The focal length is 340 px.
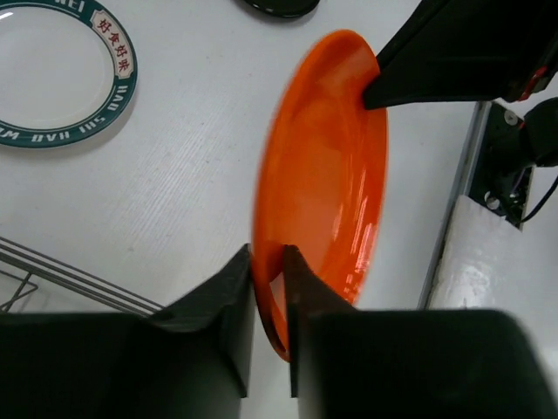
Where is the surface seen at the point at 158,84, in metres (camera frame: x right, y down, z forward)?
(-0.151, -0.159, 0.415)

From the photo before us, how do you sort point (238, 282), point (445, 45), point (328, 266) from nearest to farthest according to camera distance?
1. point (238, 282)
2. point (445, 45)
3. point (328, 266)

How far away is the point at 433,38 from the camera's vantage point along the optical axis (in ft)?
0.551

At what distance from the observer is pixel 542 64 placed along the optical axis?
171mm

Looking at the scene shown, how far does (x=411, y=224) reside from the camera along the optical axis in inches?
19.36

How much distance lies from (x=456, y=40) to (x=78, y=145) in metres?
0.372

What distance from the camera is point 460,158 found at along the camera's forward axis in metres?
0.548

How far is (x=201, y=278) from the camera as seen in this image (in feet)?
1.267

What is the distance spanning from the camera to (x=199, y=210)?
40.1cm

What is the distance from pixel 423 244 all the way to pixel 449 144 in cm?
17.9

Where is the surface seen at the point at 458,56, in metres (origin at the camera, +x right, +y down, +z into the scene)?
(0.092, -0.082, 0.176)

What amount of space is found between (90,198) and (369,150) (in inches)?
11.94

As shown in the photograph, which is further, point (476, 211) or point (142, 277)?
point (476, 211)

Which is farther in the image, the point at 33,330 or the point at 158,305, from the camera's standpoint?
the point at 158,305

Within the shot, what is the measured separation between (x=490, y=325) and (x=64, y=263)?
398 millimetres

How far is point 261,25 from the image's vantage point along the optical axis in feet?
1.575

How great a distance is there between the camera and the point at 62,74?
37.7 cm

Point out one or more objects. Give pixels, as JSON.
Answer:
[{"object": "black plate", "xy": [279, 6]}]
